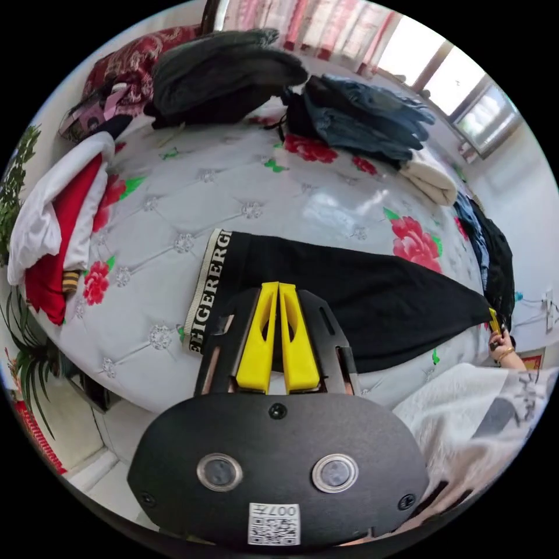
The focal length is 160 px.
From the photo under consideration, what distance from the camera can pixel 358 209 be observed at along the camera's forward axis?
29.5cm

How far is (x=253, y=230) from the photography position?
24.2 cm

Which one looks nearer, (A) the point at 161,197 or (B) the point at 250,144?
(A) the point at 161,197

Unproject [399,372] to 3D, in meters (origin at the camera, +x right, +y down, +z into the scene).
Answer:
(0.210, 0.157, 0.218)

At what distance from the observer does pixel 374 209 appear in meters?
0.306

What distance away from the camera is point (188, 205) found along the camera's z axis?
233 millimetres

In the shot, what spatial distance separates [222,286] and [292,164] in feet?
0.963

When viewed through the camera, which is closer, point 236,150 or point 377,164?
point 236,150

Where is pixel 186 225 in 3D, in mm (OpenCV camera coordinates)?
(-149, -92, 224)

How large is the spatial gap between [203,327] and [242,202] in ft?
0.666

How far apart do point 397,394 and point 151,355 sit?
1.301 feet

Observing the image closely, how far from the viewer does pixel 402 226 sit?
314 millimetres

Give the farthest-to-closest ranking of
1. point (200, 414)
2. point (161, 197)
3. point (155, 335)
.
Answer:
point (161, 197) > point (155, 335) > point (200, 414)

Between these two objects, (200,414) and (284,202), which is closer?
(200,414)

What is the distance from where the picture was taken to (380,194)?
32.7 cm

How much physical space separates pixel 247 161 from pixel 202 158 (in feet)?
0.328

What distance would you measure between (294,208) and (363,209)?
153 millimetres

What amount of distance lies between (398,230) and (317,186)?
0.693ft

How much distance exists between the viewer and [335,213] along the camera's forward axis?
0.279 metres

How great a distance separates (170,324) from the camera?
0.605 feet

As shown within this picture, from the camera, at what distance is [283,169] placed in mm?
287

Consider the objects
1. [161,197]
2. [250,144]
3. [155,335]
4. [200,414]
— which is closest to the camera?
[200,414]

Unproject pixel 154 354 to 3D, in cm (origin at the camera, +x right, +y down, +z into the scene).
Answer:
(-17.0, 9.4, 16.7)
